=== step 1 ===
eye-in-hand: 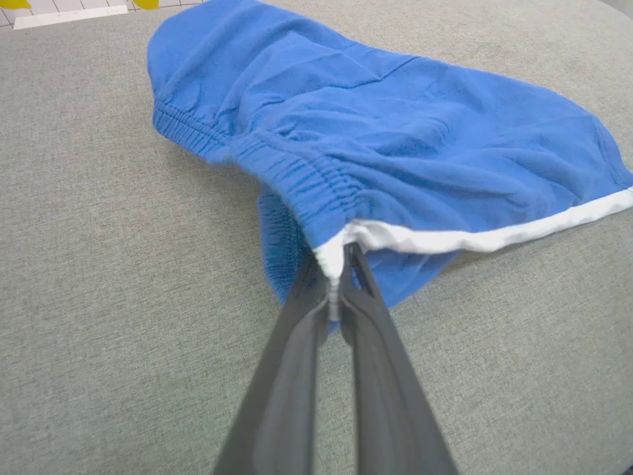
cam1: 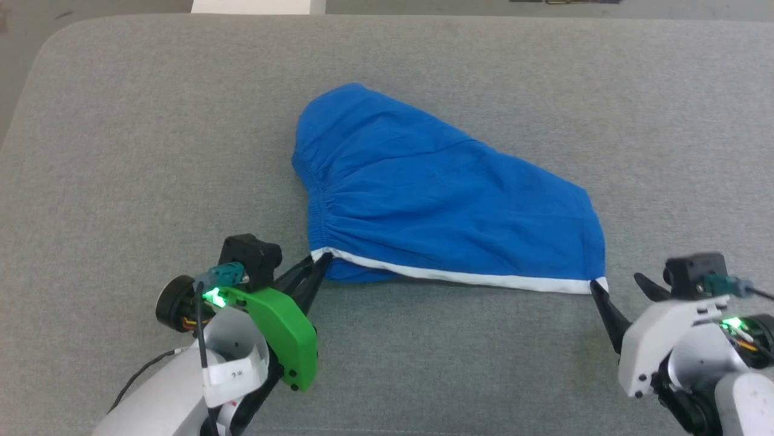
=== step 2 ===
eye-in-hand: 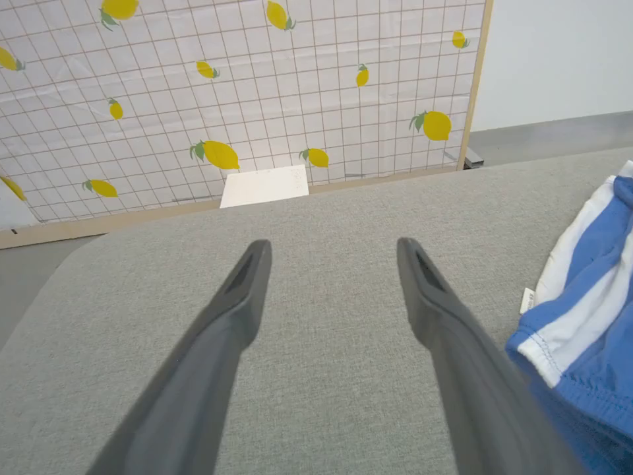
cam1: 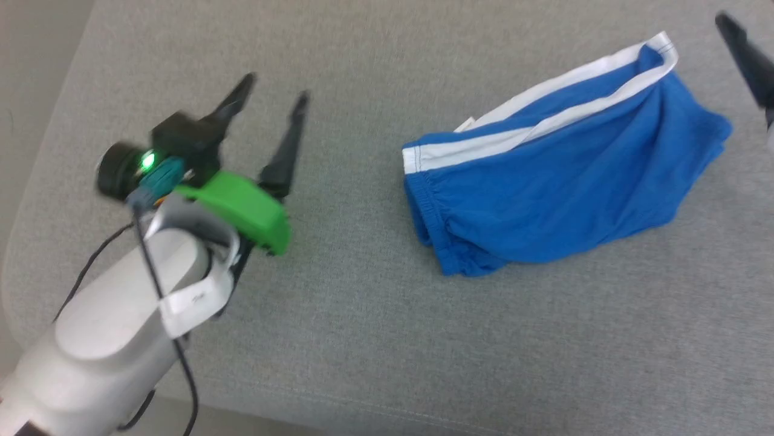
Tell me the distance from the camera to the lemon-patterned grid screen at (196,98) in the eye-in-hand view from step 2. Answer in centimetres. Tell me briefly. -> Roughly 74.2 centimeters from the viewpoint.
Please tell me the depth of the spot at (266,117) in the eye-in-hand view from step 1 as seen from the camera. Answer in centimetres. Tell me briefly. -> 16.4 centimeters or so.
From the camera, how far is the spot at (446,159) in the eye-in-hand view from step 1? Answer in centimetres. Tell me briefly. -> About 20.0 centimeters.
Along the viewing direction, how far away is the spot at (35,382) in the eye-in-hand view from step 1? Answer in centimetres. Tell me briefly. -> 14.4 centimeters.
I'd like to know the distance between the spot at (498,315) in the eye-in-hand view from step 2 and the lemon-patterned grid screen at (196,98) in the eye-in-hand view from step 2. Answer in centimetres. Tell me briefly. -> approx 76.1 centimeters
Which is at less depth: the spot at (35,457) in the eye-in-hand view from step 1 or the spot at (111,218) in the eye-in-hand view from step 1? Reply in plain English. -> Should be the spot at (35,457) in the eye-in-hand view from step 1.
